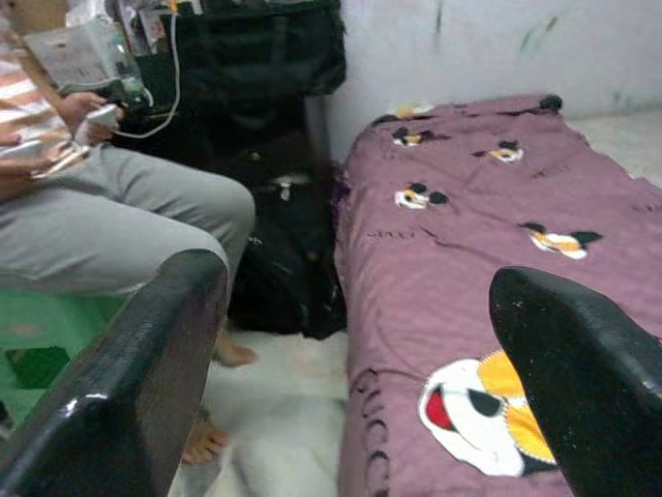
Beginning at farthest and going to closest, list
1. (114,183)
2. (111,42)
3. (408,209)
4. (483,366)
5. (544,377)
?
(111,42) → (408,209) → (114,183) → (483,366) → (544,377)

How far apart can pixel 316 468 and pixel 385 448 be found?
50.3 centimetres

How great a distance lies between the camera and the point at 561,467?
2.98 inches

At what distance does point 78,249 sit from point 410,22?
1165mm

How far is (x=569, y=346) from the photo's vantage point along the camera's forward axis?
0.233ft

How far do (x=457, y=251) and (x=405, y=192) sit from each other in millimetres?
289

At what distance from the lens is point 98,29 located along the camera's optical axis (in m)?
1.197

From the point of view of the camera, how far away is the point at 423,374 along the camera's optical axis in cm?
54.9

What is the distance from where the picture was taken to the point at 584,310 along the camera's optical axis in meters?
0.071

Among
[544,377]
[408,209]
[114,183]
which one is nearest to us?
[544,377]

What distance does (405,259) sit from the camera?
30.85 inches

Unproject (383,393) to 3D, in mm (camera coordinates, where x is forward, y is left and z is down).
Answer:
(546, -63, 189)

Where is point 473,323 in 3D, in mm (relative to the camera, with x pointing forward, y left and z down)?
(614, -201, 111)

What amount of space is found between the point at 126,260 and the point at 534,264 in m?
0.673

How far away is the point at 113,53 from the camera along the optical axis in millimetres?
1232

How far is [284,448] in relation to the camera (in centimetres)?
95.2

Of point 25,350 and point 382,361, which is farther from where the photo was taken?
point 25,350

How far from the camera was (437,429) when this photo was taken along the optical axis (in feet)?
1.579

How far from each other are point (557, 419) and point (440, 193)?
3.153 feet

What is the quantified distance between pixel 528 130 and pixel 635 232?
582 mm

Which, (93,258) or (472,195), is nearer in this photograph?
(93,258)

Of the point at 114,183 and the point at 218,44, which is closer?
the point at 114,183

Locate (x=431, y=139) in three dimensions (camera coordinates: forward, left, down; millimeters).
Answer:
(1295, -298, -329)
